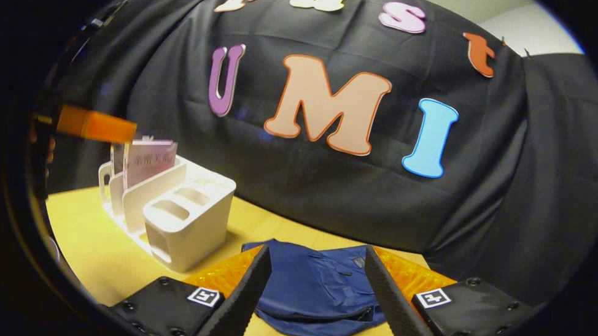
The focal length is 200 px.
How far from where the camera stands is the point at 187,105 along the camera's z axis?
2.286ft

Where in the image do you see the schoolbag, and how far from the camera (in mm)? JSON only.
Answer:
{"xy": [311, 294], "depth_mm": 284}

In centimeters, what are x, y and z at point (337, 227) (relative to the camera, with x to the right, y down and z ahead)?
(13.5, 24.4, 65.8)

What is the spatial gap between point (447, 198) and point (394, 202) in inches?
8.34

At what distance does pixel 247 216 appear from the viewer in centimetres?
62.2

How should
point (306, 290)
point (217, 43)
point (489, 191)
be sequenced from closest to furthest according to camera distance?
1. point (306, 290)
2. point (489, 191)
3. point (217, 43)

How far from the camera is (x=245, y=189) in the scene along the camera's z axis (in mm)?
720

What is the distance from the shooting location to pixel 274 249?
1.282 ft

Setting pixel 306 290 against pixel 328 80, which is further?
pixel 328 80

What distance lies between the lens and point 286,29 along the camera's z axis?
56.1 cm

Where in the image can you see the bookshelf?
[185,217]

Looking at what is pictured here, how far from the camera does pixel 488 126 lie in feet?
1.502

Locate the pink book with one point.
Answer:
[153,157]

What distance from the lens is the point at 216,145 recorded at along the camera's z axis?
0.710 m

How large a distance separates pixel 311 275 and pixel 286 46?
782 mm

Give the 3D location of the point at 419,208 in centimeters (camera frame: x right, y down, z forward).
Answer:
(42.0, 16.8, 57.9)

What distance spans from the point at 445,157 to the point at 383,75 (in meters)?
0.385

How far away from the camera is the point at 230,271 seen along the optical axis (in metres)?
0.097

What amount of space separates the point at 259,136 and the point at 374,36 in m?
0.585

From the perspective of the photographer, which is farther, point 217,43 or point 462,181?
point 217,43
